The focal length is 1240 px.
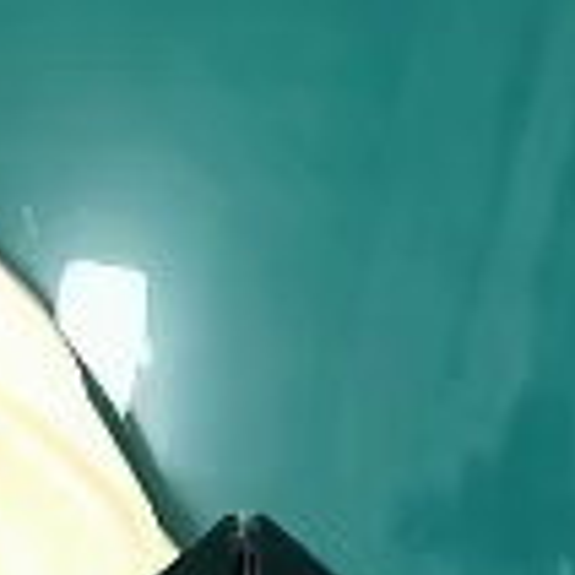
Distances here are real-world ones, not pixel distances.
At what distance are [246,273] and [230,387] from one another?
39 millimetres

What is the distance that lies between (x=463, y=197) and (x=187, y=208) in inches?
3.63

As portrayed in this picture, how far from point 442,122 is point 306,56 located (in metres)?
0.051

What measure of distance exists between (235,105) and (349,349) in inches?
3.64

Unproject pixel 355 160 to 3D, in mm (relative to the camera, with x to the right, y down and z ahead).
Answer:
(22, -43, 425)

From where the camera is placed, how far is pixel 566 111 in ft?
1.397

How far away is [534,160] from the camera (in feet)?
1.389

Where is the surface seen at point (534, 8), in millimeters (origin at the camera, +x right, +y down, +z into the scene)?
(81, -93, 429)

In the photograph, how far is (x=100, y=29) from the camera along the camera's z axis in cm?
43.3

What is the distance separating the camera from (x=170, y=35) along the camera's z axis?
43.2cm

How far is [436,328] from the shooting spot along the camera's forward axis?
1.358ft

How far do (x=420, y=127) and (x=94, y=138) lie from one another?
0.362 ft

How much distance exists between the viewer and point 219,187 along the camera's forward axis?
0.424 metres

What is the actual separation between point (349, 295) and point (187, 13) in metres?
0.113

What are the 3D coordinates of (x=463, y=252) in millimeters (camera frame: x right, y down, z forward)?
(58, -11, 418)

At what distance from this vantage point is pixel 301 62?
0.430 metres

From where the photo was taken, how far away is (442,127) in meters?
0.426

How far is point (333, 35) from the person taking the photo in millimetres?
431
